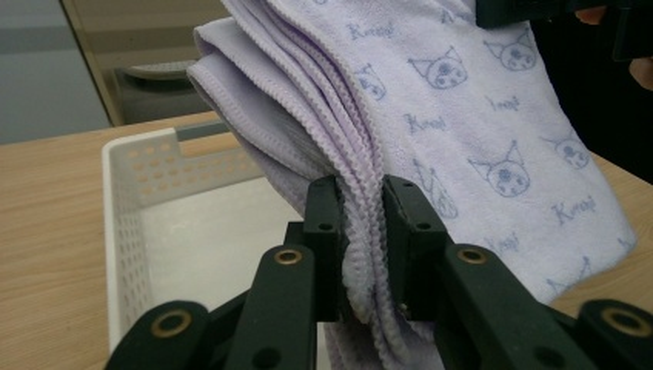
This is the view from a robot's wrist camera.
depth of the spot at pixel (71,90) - 116.6 cm.
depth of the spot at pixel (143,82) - 179.3 cm.
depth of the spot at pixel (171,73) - 170.3 cm.
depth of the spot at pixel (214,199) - 37.8 cm.
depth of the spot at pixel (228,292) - 29.5 cm.
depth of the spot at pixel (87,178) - 39.4 cm.
